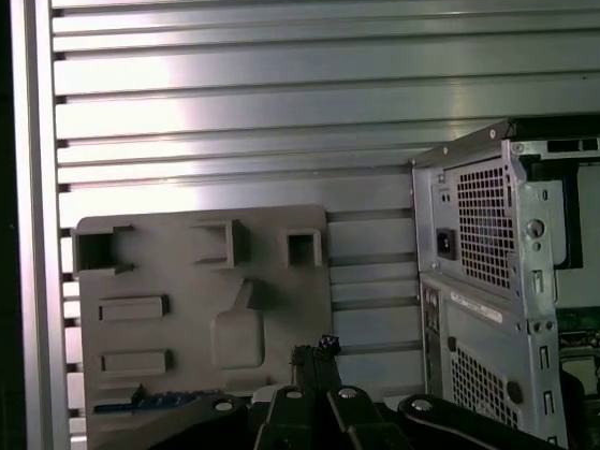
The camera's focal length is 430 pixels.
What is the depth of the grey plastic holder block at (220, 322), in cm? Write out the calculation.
Real span ≈ 21.8 cm
Opposite edges: (82, 333), (331, 314)
Span in the image = sqrt((331 - 82)^2 + (333 - 314)^2) = 250 px
Distance from the camera = focal length * real span / span in the image = 430 * 21.8 / 250 = 37.5 cm
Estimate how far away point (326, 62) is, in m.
0.39
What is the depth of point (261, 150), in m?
0.38
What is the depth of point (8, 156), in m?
1.20
